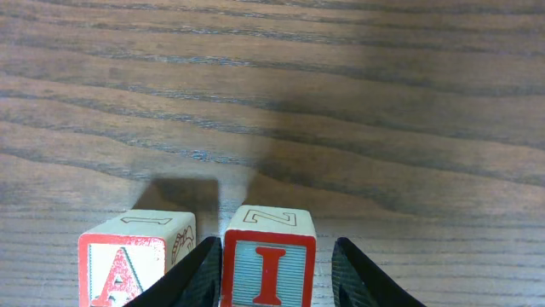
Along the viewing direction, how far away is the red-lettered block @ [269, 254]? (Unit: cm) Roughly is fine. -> 8
